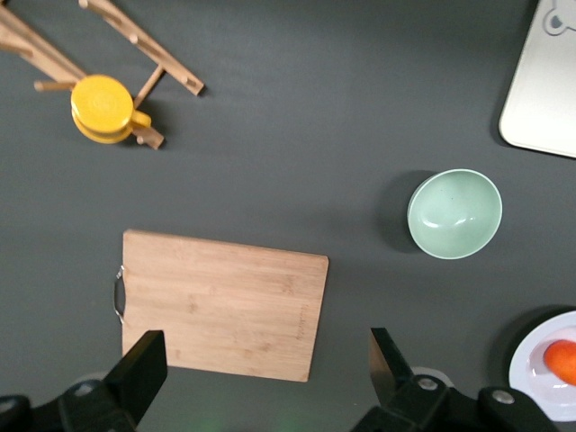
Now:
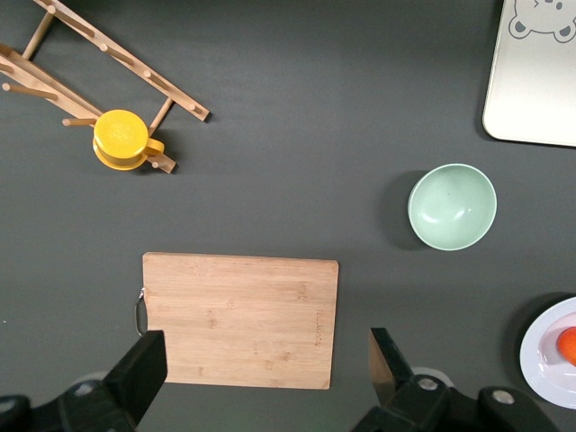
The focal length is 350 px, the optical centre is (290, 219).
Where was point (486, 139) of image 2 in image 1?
[500, 145]
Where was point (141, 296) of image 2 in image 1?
[120, 275]
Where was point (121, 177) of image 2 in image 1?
[104, 148]
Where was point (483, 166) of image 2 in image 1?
[493, 173]
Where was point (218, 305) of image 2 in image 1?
[199, 291]
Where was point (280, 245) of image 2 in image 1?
[269, 235]
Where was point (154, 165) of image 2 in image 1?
[139, 140]
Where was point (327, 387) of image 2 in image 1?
[305, 380]
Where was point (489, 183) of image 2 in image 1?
[496, 192]
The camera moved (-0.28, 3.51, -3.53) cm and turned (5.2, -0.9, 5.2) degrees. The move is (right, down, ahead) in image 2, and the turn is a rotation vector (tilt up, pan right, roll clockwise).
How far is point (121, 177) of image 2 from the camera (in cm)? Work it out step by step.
In image 1: (104, 148)
Lens distortion: small
Without the rotation = (104, 148) rotated by (-5.2, 0.9, -5.2) degrees = (109, 197)
Disparity in y = 197 - 177 = 20 px
Pixels from centre = 197 - 219 = -22 px
Depth = (focal length * move down - pixels from centre * move ahead) / disparity = (350 * 3.51 - (-22) * (-3.53)) / 20 = (1228.5 - 77.66) / 20 = 1150.84 / 20 = 57.5 cm
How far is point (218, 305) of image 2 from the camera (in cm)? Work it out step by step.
In image 1: (199, 291)
Lens distortion: small
Without the rotation = (199, 291) rotated by (-5.2, 0.9, -5.2) degrees = (211, 332)
Disparity in y = 332 - 305 = 27 px
Pixels from centre = 332 - 219 = 113 px
Depth = (focal length * move down - pixels from centre * move ahead) / disparity = (350 * 3.51 - 113 * (-3.53)) / 27 = (1228.5 - (-398.89)) / 27 = 1627.39 / 27 = 60.3 cm
